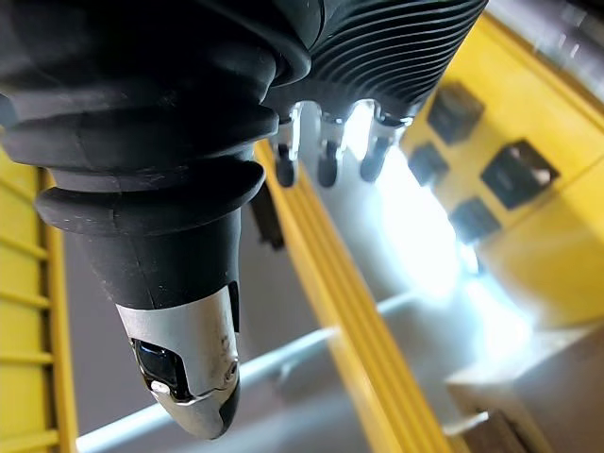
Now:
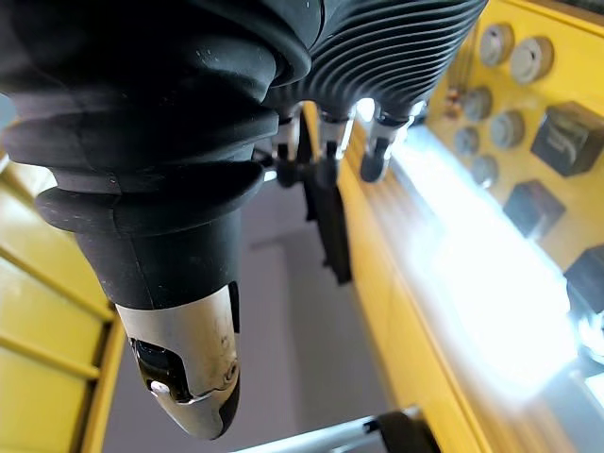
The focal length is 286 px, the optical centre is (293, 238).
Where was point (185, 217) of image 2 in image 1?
on the gripper
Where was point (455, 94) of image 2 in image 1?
hidden
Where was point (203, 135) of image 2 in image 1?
on the gripper
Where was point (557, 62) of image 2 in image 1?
hidden
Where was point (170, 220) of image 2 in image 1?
on the gripper
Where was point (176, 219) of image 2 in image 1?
on the gripper
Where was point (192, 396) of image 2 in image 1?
on the gripper
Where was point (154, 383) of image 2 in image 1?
on the gripper
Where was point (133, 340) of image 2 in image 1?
on the gripper
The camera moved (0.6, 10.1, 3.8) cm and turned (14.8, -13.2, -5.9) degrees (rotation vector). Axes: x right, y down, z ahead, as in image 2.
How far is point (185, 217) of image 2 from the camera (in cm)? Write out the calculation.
Match in image 1: it moves with the camera, so can't triangulate
Depth ≈ 5.4 cm
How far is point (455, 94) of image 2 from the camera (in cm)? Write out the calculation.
Match in image 1: hidden, so can't triangulate
Depth ≈ 84.4 cm
